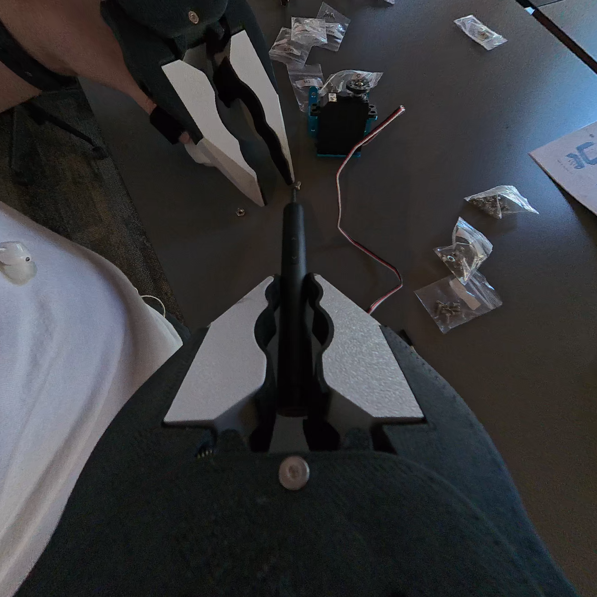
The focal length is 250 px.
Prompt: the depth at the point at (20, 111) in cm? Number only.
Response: 133.3

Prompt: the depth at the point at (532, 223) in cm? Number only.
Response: 24.5

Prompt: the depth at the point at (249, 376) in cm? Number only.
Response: 7.5

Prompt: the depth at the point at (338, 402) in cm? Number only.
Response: 6.9

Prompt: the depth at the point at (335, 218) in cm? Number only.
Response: 22.6

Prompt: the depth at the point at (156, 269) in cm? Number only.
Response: 120.5

